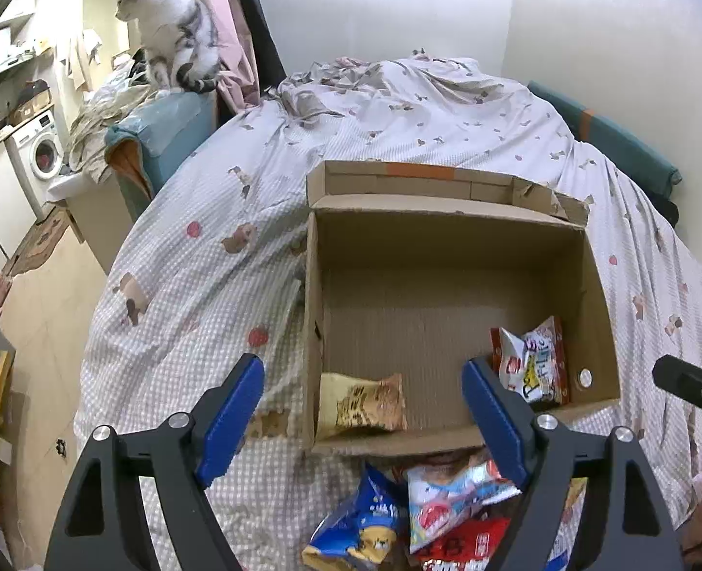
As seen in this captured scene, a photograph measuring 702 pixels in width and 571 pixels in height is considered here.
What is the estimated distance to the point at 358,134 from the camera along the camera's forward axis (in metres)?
0.684

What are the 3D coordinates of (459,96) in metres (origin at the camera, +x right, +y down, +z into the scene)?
(0.430, -0.760, 0.975)

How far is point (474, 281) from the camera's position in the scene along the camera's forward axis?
325 mm

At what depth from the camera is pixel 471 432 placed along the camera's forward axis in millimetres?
207

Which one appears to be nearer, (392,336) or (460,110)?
(392,336)

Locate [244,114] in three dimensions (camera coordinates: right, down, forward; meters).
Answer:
(-0.308, -0.486, 0.717)

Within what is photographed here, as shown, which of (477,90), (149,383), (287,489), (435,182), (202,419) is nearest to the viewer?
(202,419)

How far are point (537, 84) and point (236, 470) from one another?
1764mm

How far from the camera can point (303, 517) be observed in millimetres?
187

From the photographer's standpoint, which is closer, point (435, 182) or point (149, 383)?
point (149, 383)

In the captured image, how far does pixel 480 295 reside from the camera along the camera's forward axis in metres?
0.318

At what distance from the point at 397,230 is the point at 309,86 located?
99.0cm

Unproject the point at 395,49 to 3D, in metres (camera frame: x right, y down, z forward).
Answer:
(0.215, -1.186, 1.155)

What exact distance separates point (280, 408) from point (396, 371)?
0.385 feet

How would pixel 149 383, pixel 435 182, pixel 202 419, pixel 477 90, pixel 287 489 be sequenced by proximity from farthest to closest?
pixel 477 90 > pixel 435 182 > pixel 149 383 > pixel 287 489 > pixel 202 419

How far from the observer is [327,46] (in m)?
1.092

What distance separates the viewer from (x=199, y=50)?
0.419 m

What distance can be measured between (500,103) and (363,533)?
1290 mm

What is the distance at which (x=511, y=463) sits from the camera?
0.205ft

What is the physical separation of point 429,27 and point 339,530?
5.917 feet

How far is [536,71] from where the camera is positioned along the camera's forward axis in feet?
3.444

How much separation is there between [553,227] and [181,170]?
20.36 inches

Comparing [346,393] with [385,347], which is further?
[385,347]
